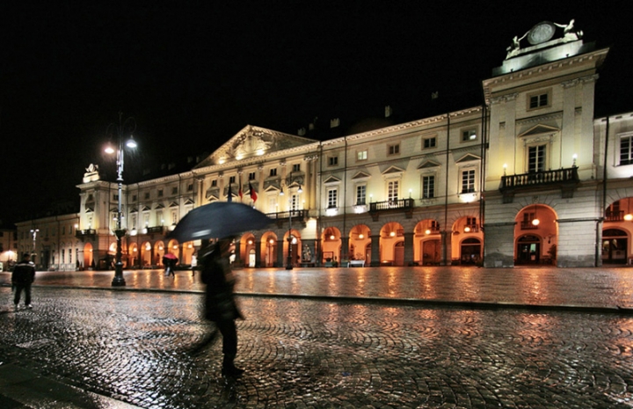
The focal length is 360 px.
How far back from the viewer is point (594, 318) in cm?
753

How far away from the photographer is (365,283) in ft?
51.6

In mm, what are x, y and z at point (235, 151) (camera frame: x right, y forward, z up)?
(-11200, 50188, 7265)

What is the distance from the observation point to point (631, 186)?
24625mm

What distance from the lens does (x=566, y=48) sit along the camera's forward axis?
26422 mm

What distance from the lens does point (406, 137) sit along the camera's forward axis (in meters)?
36.3

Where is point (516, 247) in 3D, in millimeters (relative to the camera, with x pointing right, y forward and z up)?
(18421, 33562, -3968)

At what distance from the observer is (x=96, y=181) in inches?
2461

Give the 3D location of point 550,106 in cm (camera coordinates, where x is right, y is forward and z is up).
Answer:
(1735, 2698, 723)

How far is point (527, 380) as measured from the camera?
4211 mm

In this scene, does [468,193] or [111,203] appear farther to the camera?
[111,203]

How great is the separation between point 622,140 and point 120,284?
108 feet

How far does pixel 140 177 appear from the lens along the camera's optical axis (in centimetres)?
6788

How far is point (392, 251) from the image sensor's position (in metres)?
39.1

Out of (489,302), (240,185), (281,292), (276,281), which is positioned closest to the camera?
(489,302)

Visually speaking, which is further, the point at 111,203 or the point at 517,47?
the point at 111,203

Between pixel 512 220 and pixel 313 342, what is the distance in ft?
86.0

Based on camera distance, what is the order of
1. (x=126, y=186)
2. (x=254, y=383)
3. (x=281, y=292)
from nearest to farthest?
(x=254, y=383), (x=281, y=292), (x=126, y=186)

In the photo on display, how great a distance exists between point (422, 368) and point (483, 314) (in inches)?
179

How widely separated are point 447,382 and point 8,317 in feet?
35.6

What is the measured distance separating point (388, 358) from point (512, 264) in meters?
25.9

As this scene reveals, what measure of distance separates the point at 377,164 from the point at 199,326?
32272 millimetres

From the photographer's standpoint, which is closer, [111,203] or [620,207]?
[620,207]
